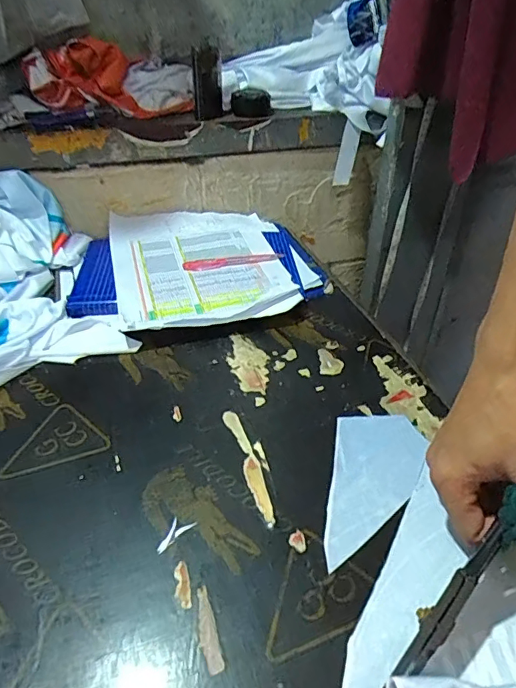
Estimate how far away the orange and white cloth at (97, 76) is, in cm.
66.4
